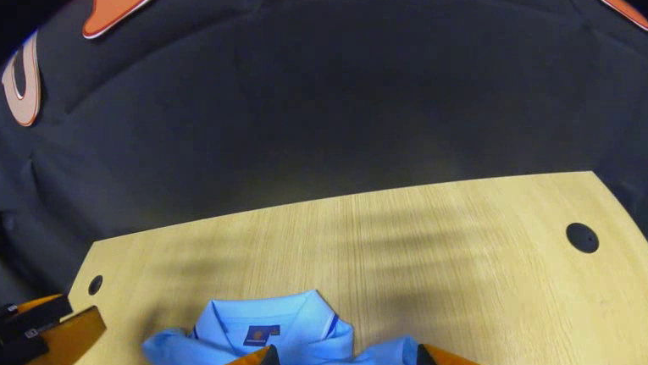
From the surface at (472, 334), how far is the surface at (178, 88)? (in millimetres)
It's about 410 millimetres.
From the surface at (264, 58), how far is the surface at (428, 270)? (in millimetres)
It's about 301 millimetres.
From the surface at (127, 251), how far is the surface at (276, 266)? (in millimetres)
It's about 359 millimetres.
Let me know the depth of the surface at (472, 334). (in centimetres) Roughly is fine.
It's roughly 18 centimetres from the lens.
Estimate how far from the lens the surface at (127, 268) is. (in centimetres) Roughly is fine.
Estimated at 38 centimetres.
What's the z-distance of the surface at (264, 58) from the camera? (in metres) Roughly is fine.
0.24 metres or so.
